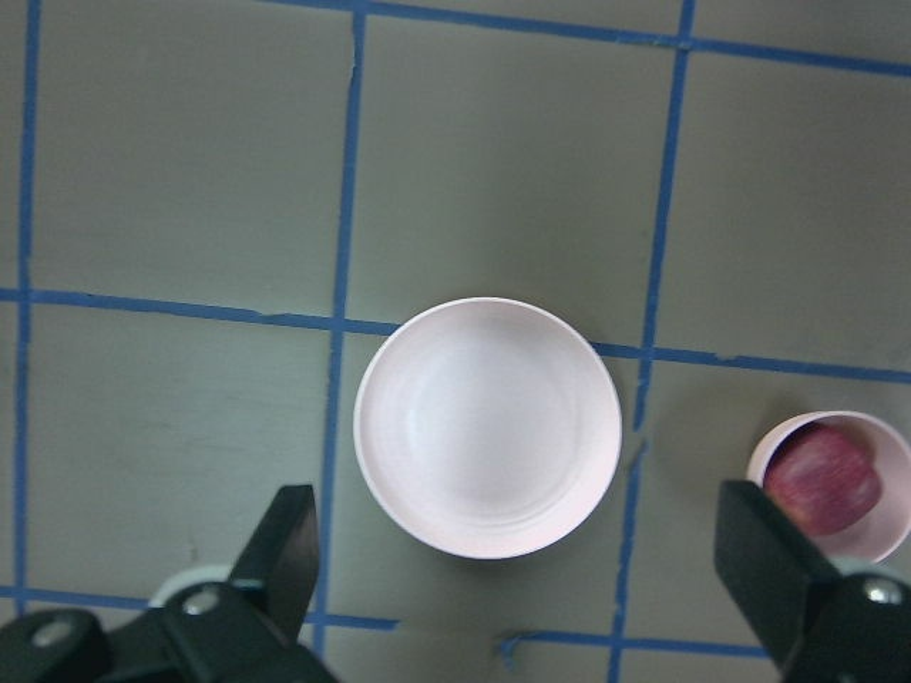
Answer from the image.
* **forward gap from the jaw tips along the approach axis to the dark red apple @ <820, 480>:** 30 cm
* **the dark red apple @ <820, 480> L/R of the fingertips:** right
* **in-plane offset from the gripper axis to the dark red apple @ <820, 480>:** right 23 cm, then down 13 cm
